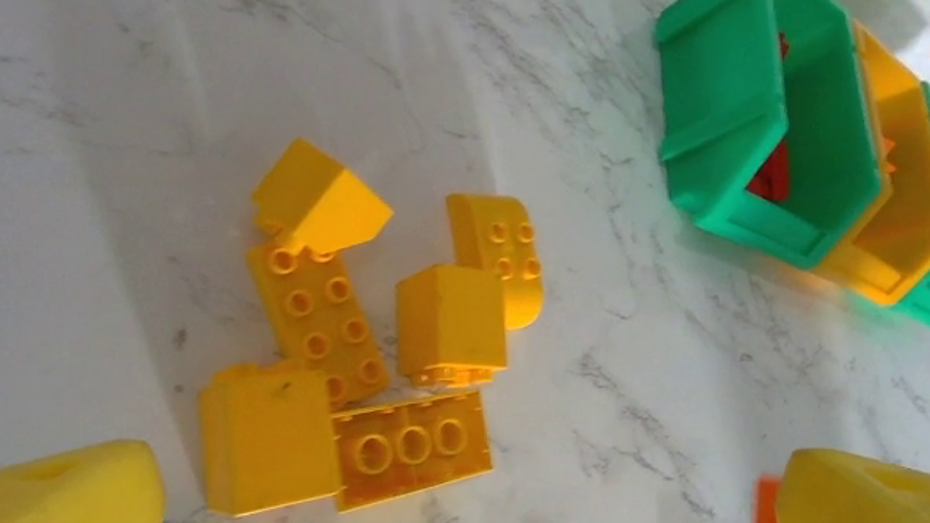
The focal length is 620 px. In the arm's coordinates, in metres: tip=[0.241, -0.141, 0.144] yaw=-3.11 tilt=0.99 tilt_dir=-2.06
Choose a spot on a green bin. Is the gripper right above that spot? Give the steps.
Green bin: at (735, 98)
Where the gripper would land: (247, 472)
Gap right in the image ≈ 0.247 m
Gap up in the image ≈ 0.210 m
Image right, in the arm's axes = (cos(yaw), sin(yaw)) = (cos(-3.11), sin(-3.11)) = (-1.000, -0.032)
Image up, in the arm's axes = (-sin(yaw), cos(yaw)) = (0.032, -1.000)
Move = gap right × image right + gap up × image up = 0.247 × (-1.000, -0.032) + 0.210 × (0.032, -1.000) = (-0.240, -0.218) m
New position = tip + move = (0.241, -0.141) + (-0.240, -0.218) = (0.001, -0.359) m
Distance to move = √((-0.240)² + (-0.218)²) = 0.324 m
Lined up (within 0.02 m)? 0.324 ≥ 0.02, so no
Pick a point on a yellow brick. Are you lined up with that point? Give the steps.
Yellow brick: at (313, 204)
Where the gripper would land: (247, 472)
Gap right in the image ≈ 0.010 m
Gap up in the image ≈ 0.085 m
Image right, in the arm's axes = (cos(yaw), sin(yaw)) = (cos(-3.11), sin(-3.11)) = (-1.000, -0.032)
Image up, in the arm's axes = (-sin(yaw), cos(yaw)) = (0.032, -1.000)
Move = gap right × image right + gap up × image up = 0.010 × (-1.000, -0.032) + 0.085 × (0.032, -1.000) = (-0.007, -0.085) m
New position = tip + move = (0.241, -0.141) + (-0.007, -0.085) = (0.234, -0.226) m
Distance to move = √((-0.007)² + (-0.085)²) = 0.085 m
Lined up (within 0.02 m)? 0.085 ≥ 0.02, so no
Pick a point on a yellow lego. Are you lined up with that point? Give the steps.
Yellow lego: at (490, 225)
Where the gripper would land: (247, 472)
Gap right in the image ≈ 0.093 m
Gap up in the image ≈ 0.102 m
Image right, in the arm's axes = (cos(yaw), sin(yaw)) = (cos(-3.11), sin(-3.11)) = (-1.000, -0.032)
Image up, in the arm's axes = (-sin(yaw), cos(yaw)) = (0.032, -1.000)
Move = gap right × image right + gap up × image up = 0.093 × (-1.000, -0.032) + 0.102 × (0.032, -1.000) = (-0.090, -0.105) m
New position = tip + move = (0.241, -0.141) + (-0.090, -0.105) = (0.151, -0.246) m
Distance to move = √((-0.090)² + (-0.105)²) = 0.138 m
Lined up (within 0.02 m)? 0.138 ≥ 0.02, so no
